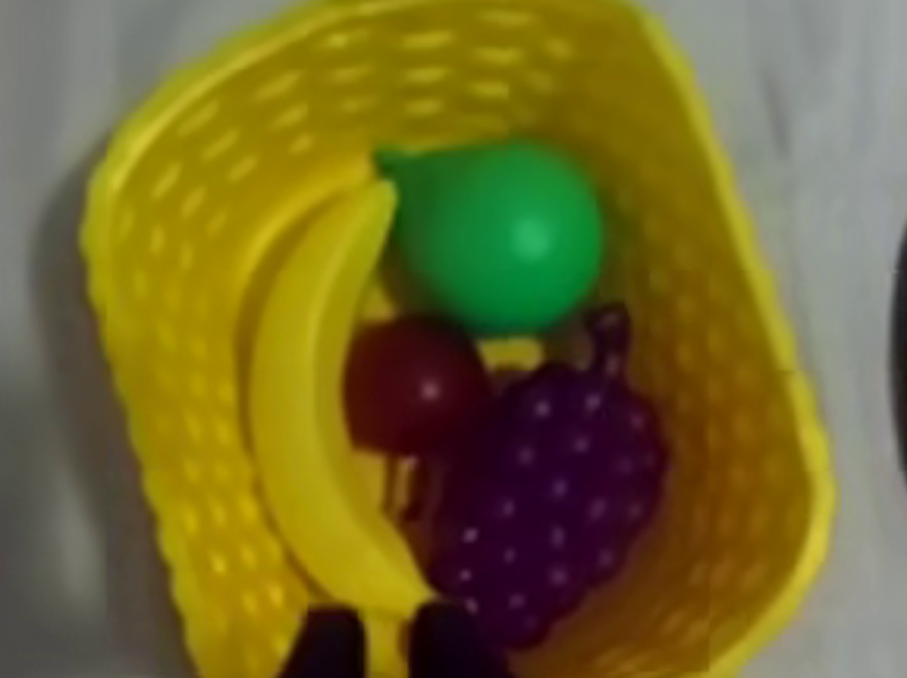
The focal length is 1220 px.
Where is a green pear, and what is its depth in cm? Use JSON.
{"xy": [500, 233], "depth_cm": 39.8}
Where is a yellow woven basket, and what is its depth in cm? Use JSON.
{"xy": [682, 139], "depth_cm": 35.3}
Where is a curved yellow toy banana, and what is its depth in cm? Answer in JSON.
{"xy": [324, 406], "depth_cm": 41.4}
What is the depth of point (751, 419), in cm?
35.0
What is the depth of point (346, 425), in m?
0.42
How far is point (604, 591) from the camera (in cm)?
39.0
